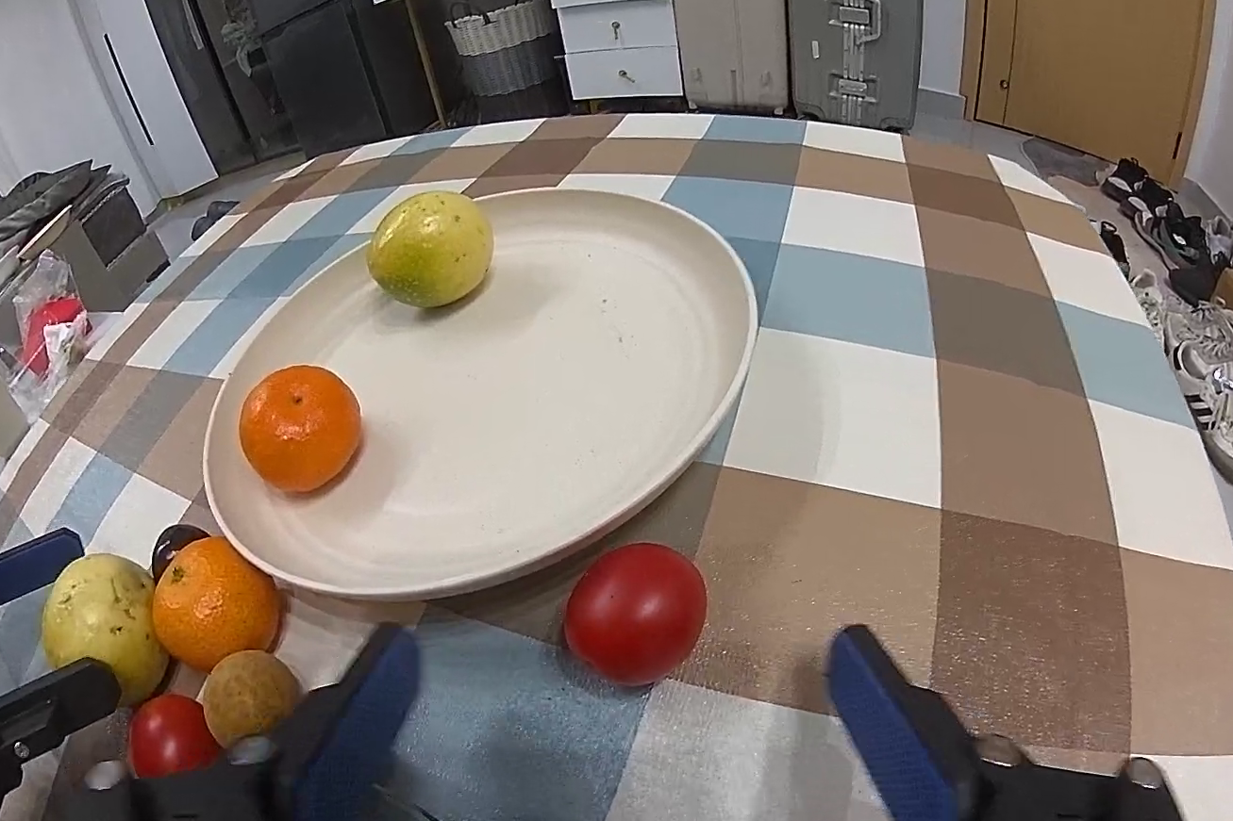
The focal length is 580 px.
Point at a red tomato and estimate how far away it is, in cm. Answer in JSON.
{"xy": [634, 617], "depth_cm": 11.5}
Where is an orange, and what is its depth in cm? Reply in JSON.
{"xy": [299, 421], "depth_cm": 15.5}
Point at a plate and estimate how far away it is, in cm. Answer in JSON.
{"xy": [529, 413], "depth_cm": 18.5}
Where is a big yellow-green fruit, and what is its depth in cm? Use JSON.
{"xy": [430, 247], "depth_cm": 19.6}
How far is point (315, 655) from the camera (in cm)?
14.4
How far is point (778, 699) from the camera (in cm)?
12.4
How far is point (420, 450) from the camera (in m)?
0.181
